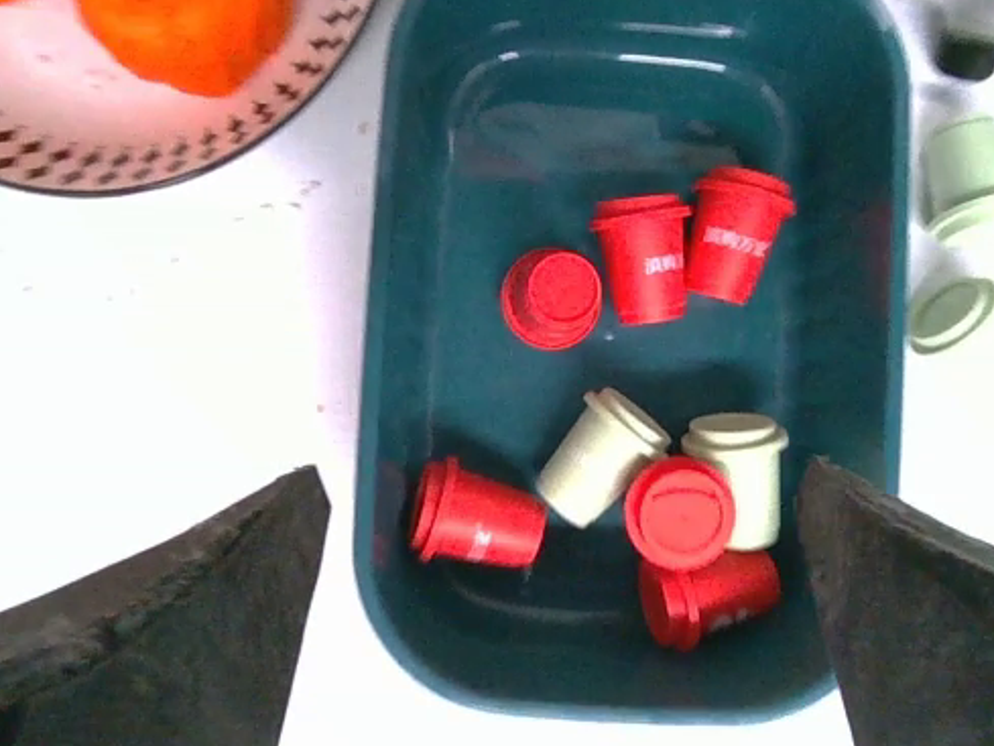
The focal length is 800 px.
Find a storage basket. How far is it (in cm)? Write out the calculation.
Pixel: (395, 181)
Endpoints: (367, 308), (903, 338)
Apparent size = √((903 - 367)² + (338 - 308)²) = 537 px
Physical size ≈ 16.1 cm
Depth = focal length × physical size / apparent size = 800 × 16.1 / 537 = 24.0 cm
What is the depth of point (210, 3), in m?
0.25
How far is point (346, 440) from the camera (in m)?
0.30
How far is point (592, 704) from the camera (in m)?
0.24
